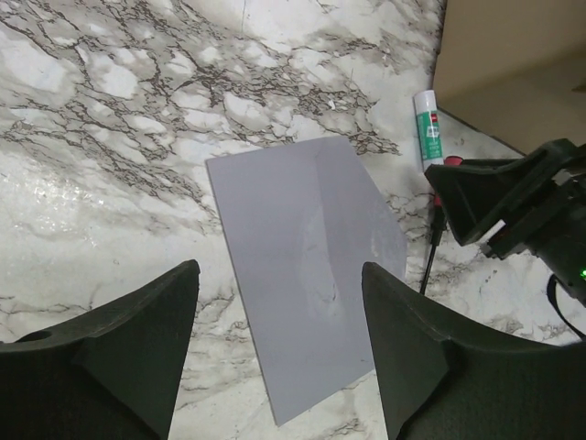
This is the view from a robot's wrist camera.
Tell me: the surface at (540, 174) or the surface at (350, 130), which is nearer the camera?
surface at (540, 174)
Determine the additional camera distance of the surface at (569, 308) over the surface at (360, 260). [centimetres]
21
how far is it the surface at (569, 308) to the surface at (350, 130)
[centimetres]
48
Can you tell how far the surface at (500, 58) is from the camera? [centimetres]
31
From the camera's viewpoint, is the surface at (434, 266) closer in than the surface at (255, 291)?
No.
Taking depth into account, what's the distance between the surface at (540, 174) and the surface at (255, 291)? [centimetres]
21
